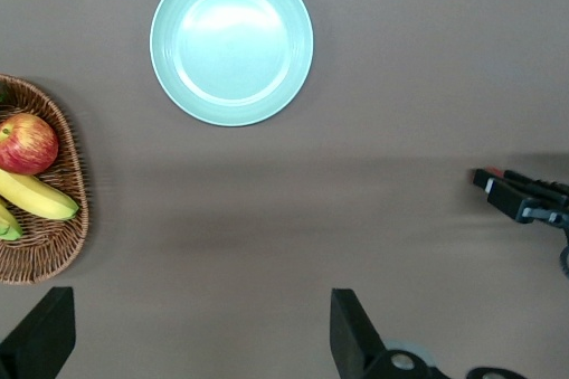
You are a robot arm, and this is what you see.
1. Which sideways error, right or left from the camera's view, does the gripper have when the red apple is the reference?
right
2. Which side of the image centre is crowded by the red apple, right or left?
left
